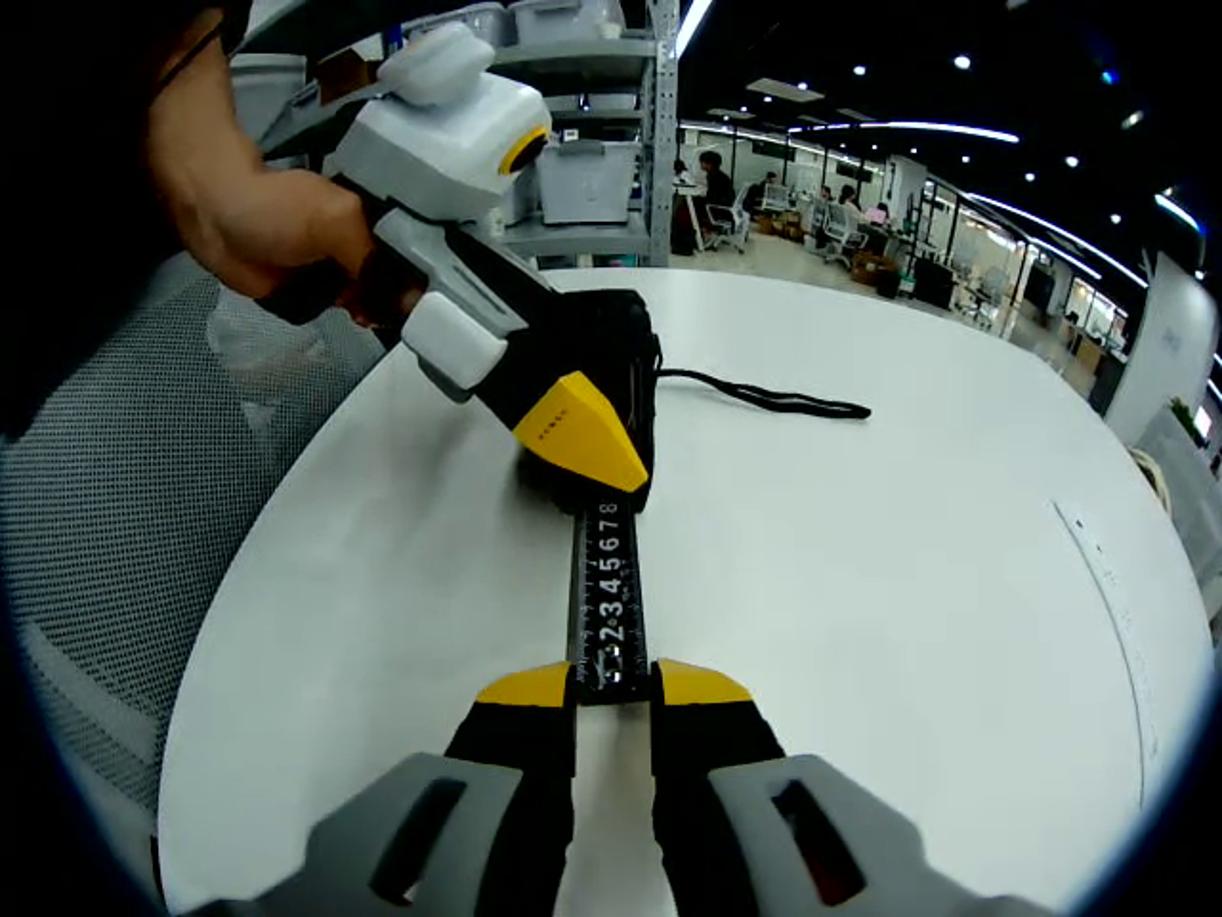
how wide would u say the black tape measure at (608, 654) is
Around 2.4 centimeters, I'd say.
